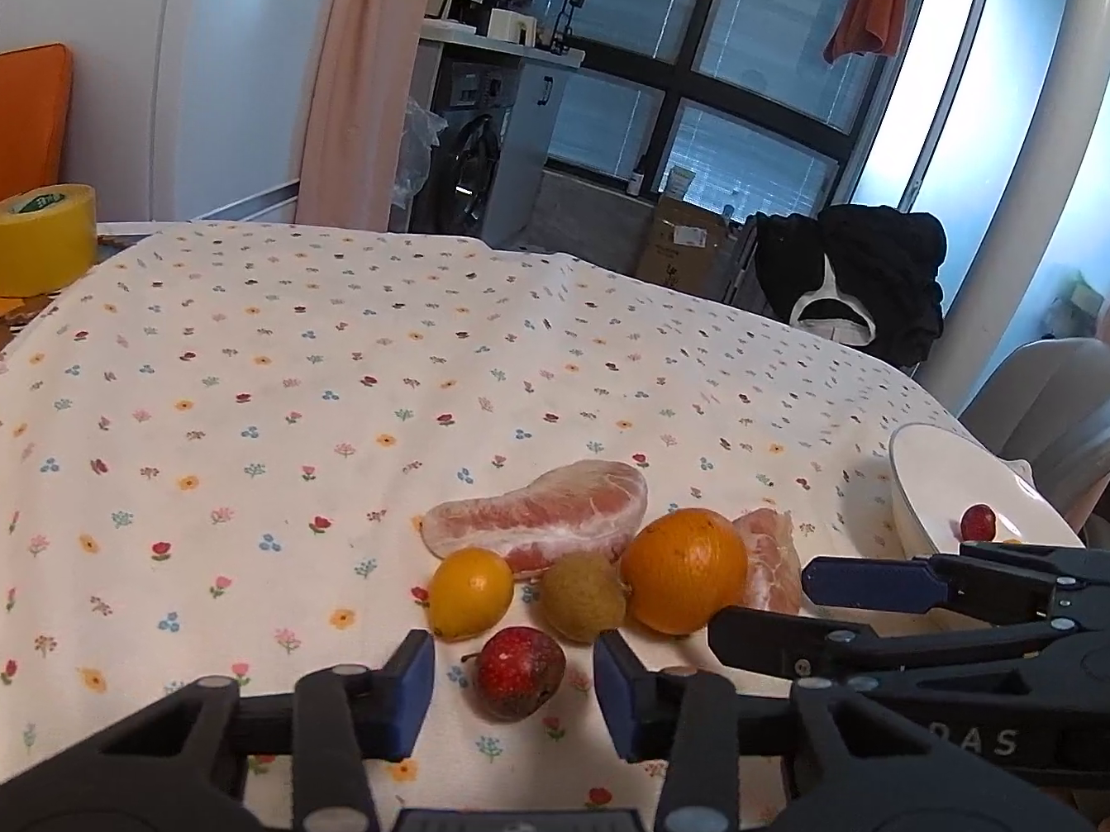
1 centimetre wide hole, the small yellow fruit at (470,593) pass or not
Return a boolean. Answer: false
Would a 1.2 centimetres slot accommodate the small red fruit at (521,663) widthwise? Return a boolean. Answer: false
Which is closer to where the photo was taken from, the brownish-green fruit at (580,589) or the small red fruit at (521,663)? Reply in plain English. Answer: The small red fruit sits closer.
